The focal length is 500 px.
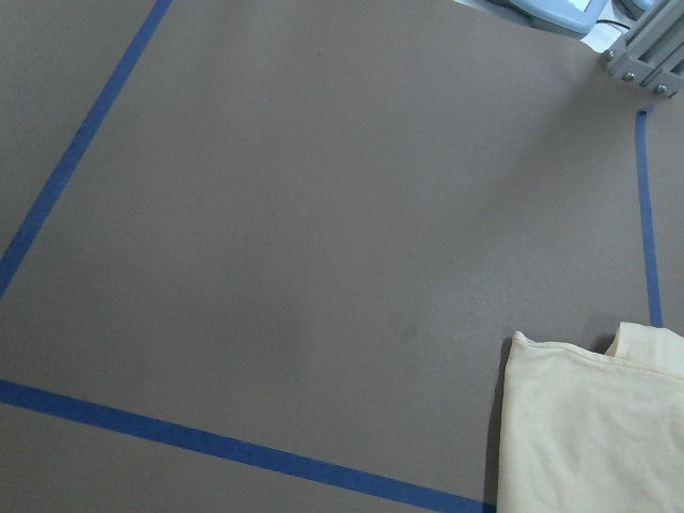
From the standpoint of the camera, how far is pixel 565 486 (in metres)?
0.278

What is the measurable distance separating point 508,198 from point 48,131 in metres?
0.302

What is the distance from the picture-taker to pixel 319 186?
32.3 centimetres

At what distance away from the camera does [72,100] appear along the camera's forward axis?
308 millimetres

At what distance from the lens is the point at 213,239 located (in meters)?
0.291

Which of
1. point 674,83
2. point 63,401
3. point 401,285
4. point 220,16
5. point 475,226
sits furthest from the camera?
point 674,83

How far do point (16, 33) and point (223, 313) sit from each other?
232 mm

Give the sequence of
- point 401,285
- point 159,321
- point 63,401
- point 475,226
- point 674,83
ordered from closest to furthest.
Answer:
point 63,401 → point 159,321 → point 401,285 → point 475,226 → point 674,83

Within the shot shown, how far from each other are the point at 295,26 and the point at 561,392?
1.045 feet

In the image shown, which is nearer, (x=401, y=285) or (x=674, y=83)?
(x=401, y=285)

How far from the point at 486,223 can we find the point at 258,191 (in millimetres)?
156

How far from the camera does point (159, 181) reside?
11.77 inches

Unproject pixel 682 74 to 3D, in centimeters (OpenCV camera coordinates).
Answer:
(29.6, -16.1, 43.0)

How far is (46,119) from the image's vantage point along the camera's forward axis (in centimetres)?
29.8

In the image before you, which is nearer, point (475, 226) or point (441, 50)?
point (475, 226)

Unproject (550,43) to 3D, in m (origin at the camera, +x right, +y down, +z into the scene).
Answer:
(0.186, -0.193, 0.444)

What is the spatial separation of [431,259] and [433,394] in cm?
8.6

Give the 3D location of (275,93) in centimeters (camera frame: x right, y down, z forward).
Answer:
(-4.7, -11.6, 34.7)

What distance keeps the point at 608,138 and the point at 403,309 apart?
0.248 m

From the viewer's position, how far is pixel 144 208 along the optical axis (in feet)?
0.950

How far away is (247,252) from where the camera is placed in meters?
0.293

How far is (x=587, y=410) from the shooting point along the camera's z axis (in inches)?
11.83

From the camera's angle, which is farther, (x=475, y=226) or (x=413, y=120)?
(x=413, y=120)
